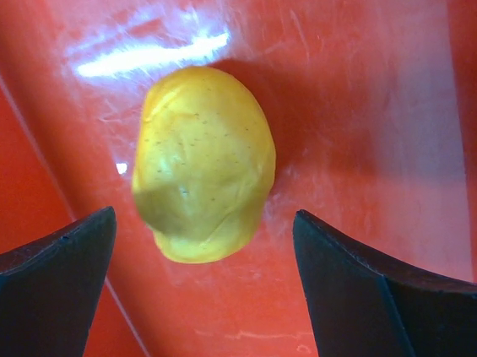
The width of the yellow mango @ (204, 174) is 6 centimetres.
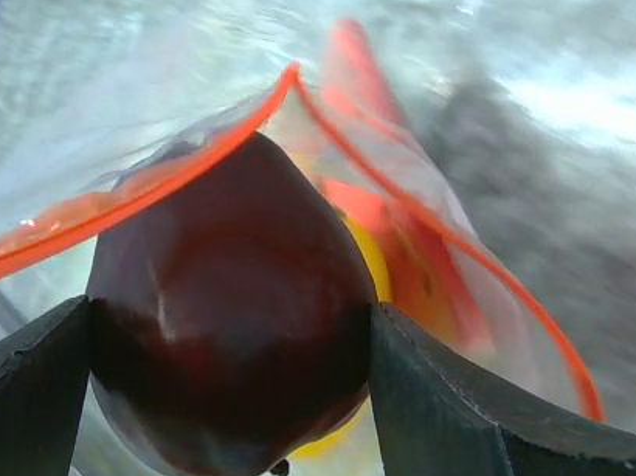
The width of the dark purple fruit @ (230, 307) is 7 centimetres.
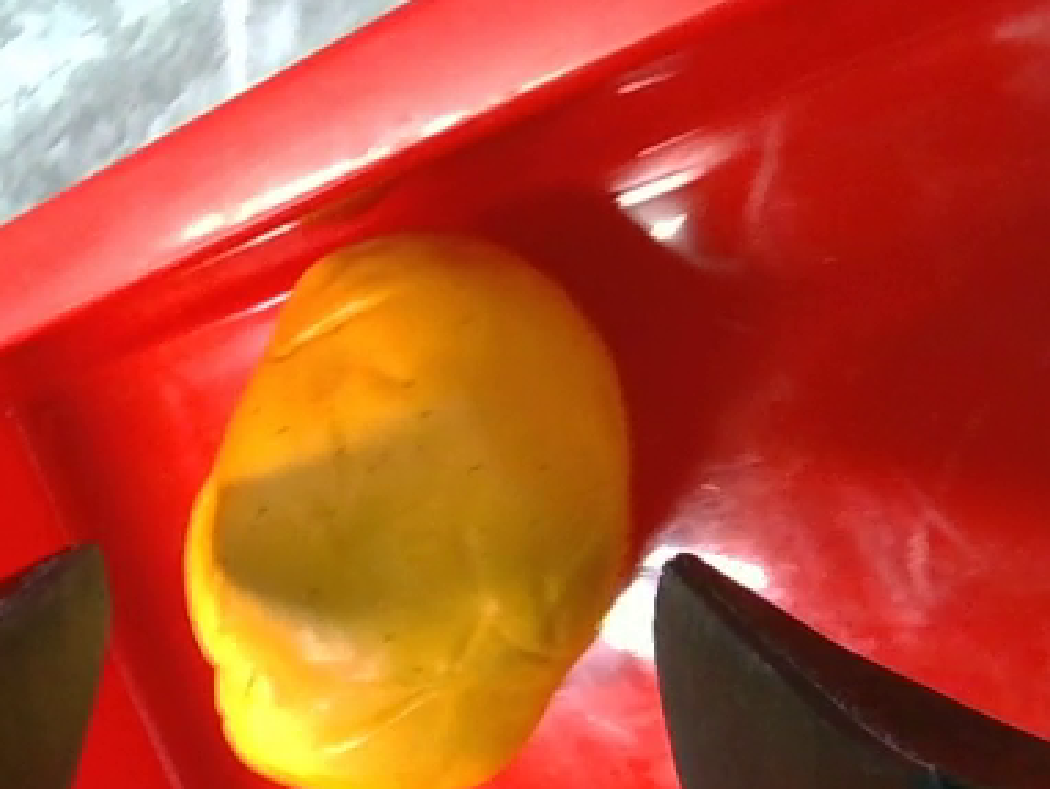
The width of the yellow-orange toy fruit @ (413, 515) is 6 centimetres.
